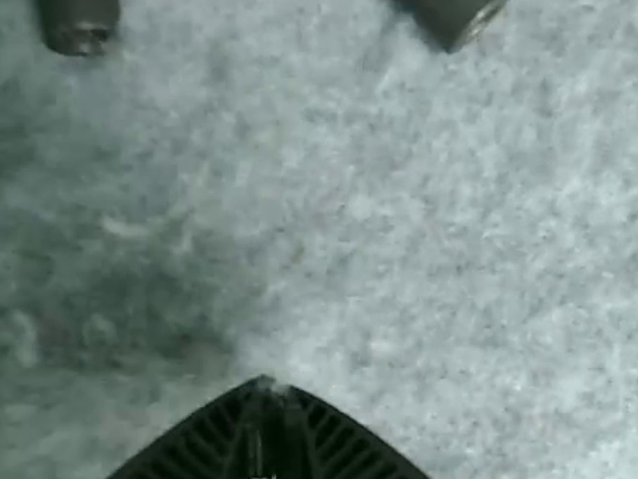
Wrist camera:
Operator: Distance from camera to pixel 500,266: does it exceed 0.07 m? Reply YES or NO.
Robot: YES.
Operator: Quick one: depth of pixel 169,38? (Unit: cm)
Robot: Close to 14.6 cm.
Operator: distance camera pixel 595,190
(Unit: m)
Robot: It's about 0.144 m away.
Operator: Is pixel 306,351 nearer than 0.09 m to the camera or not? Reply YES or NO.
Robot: NO.
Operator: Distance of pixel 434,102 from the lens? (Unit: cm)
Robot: 14.5 cm from the camera.
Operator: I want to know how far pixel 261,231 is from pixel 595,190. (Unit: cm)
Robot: The distance is about 7.6 cm.
